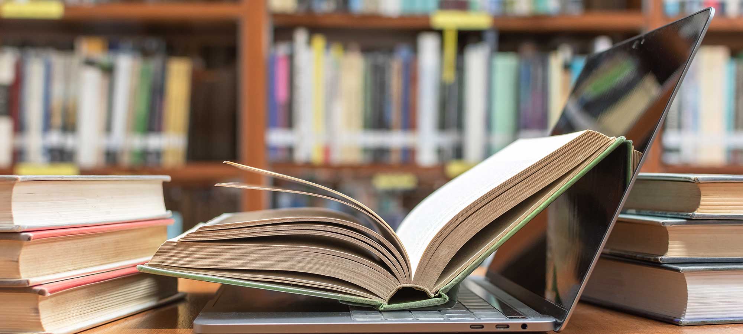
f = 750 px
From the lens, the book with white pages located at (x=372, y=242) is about 50.4 cm away.
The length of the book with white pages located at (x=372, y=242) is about 33.3 cm.
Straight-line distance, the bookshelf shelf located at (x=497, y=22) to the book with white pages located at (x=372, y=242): 97.2 cm.
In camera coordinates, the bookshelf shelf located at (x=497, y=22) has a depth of 139.2 cm.
